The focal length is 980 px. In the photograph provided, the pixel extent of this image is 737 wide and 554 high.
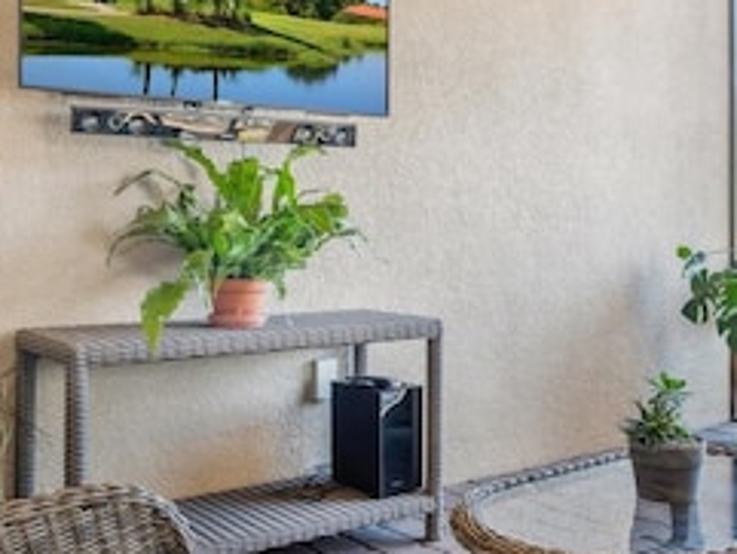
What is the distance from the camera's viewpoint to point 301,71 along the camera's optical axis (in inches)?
133

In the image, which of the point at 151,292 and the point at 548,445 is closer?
the point at 151,292

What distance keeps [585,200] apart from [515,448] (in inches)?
45.5

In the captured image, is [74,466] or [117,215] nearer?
[74,466]

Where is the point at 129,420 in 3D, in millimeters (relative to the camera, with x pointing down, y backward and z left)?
(453, -3139, 753)

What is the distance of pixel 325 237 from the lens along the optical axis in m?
3.21

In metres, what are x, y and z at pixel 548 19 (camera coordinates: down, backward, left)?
(-1.12, -4.22, -0.79)

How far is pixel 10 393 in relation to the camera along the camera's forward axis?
2.93 meters

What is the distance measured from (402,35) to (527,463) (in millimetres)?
1872

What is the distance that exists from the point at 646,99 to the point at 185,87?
95.8 inches

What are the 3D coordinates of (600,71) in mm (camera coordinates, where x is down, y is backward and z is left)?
(-943, -4433, -1069)

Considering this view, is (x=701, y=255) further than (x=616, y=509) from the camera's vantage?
Yes

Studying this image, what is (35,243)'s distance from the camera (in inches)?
117

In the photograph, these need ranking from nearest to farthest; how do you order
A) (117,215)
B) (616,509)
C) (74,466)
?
(616,509) → (74,466) → (117,215)

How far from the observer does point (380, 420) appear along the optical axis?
3.21 meters

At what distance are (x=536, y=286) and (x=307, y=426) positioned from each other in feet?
4.09

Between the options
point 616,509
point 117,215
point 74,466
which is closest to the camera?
point 616,509

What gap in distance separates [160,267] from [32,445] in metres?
0.69

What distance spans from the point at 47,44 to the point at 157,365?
3.46ft

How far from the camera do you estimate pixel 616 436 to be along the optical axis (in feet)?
14.8

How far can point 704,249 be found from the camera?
16.1 feet

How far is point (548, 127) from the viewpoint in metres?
4.23

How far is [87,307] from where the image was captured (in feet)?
10.1
